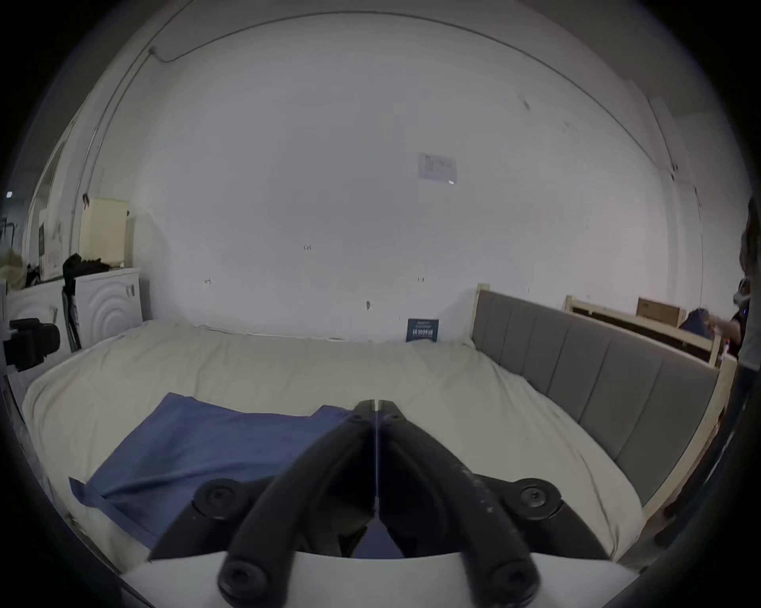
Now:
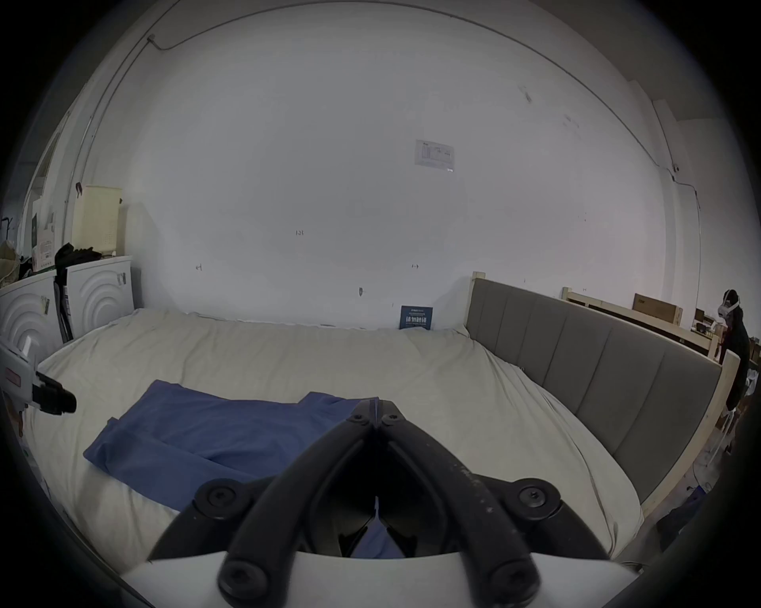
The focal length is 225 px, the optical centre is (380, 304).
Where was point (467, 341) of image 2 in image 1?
[473, 352]
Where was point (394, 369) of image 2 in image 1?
[402, 381]
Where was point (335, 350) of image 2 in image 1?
[344, 363]
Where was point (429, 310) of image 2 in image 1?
[435, 322]
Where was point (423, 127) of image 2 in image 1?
[426, 141]
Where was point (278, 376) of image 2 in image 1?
[289, 389]
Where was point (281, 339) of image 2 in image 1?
[291, 352]
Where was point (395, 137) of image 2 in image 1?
[399, 151]
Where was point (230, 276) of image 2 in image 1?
[239, 290]
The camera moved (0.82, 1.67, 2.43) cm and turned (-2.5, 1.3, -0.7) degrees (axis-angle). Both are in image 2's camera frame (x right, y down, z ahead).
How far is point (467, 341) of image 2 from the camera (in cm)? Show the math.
Match in image 1: (473, 352)
Lens distortion: small
With the camera's turn undone = (473, 352) rotated by (2.5, -1.3, 0.7) degrees = (466, 343)
Shift in y = 343 − 341 = 2 px, too small to triangulate
Estimated depth ≈ 98.7 cm
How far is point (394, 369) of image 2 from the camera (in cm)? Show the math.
Match in image 1: (402, 381)
Lens distortion: small
With the camera's turn undone = (402, 381) rotated by (2.5, -1.3, 0.7) degrees = (396, 370)
Shift in x = 396 − 394 = 2 px, too small to triangulate
Estimated depth ≈ 71.2 cm
